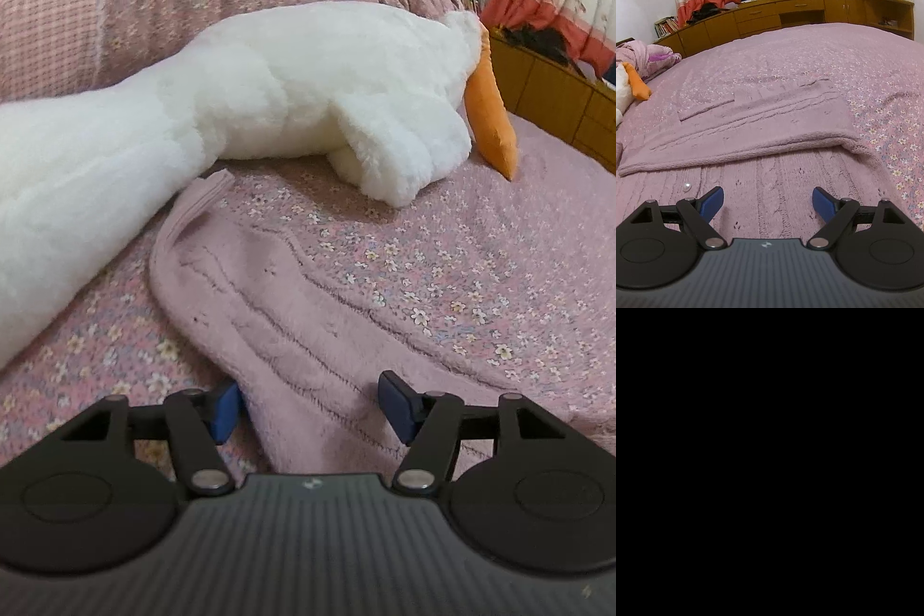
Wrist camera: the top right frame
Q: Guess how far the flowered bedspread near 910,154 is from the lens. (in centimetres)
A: About 16.6 cm.
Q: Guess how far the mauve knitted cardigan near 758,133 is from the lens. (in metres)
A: About 0.234 m.
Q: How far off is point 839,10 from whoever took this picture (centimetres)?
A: About 157.4 cm.
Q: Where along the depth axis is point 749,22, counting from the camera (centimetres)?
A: About 173.9 cm.
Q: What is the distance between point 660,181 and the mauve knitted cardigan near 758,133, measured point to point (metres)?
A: About 0.159 m.
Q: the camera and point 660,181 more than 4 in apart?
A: Yes.
